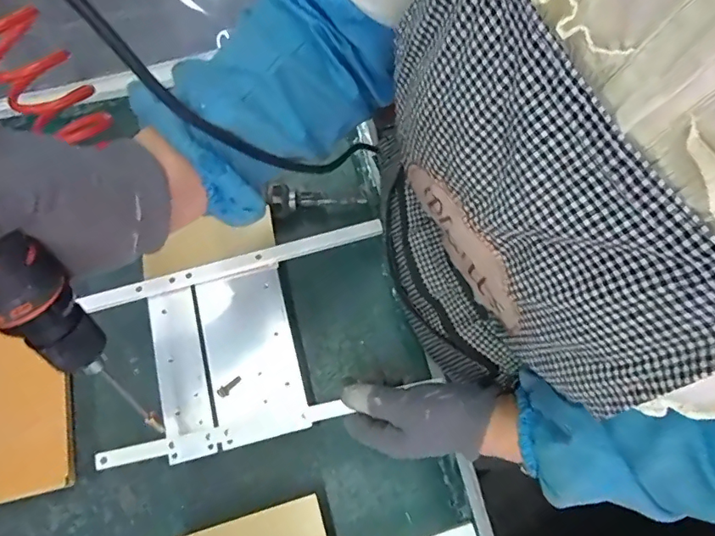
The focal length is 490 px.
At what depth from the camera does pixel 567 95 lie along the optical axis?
0.20 metres

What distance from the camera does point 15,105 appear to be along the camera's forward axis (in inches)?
18.32

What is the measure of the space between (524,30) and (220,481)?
0.43m

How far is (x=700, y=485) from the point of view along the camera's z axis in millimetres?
300

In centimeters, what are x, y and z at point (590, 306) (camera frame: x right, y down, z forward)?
(10.6, 1.7, 22.2)

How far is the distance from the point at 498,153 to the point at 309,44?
15.9cm

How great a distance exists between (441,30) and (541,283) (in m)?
0.13

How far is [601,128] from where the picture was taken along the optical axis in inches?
7.51

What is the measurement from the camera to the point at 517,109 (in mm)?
214

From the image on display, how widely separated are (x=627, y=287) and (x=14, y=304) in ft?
0.90

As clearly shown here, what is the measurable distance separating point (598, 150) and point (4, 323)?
0.903 feet

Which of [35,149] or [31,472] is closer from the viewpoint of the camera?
[35,149]

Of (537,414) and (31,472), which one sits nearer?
(537,414)

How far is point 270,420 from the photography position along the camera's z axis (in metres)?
0.41

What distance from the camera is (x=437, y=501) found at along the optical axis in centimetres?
44.8

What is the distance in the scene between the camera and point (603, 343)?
0.23 metres

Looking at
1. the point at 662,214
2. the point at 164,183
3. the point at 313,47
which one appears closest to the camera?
the point at 662,214

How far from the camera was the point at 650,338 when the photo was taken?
0.21 meters

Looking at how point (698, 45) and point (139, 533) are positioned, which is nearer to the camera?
point (698, 45)

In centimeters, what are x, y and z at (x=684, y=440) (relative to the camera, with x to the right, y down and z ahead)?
(20.0, 10.5, 30.0)

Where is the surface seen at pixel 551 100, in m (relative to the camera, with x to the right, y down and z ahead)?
(0.080, -0.069, 0.202)

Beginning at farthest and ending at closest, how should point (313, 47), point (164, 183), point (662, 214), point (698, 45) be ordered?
point (313, 47), point (164, 183), point (662, 214), point (698, 45)

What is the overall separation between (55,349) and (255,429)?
19.3cm
